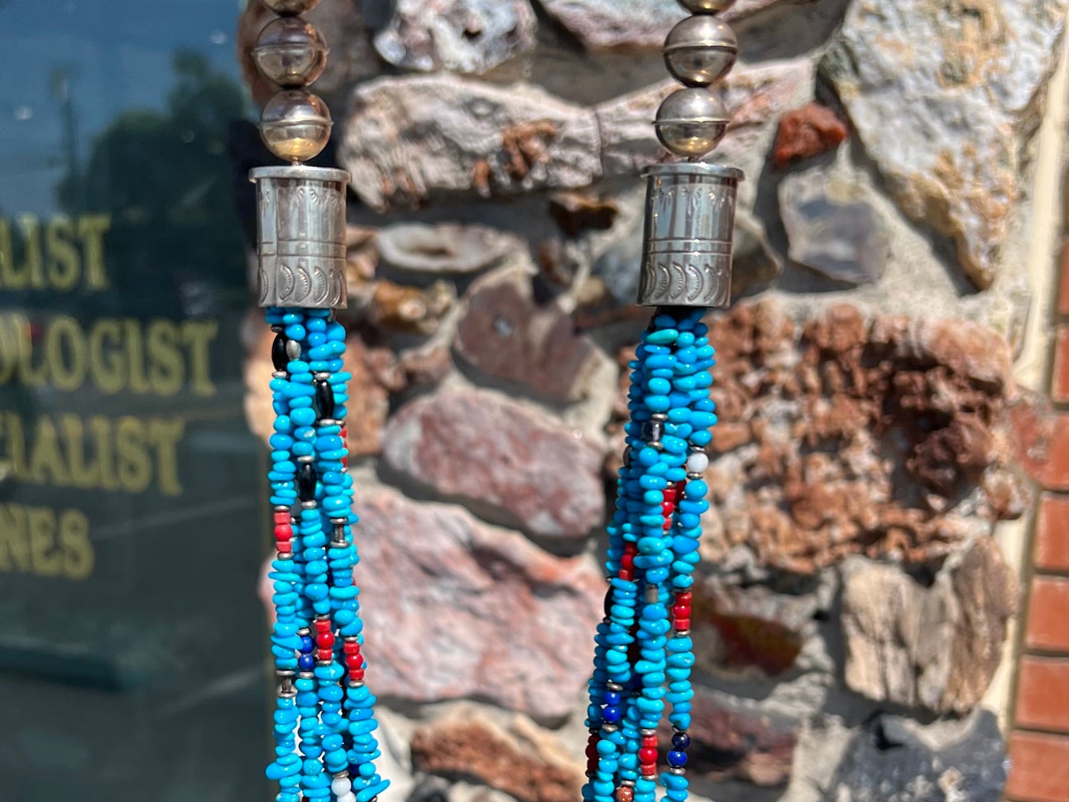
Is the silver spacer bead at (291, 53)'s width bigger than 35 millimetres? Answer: No
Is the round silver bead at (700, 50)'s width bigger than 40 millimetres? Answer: No
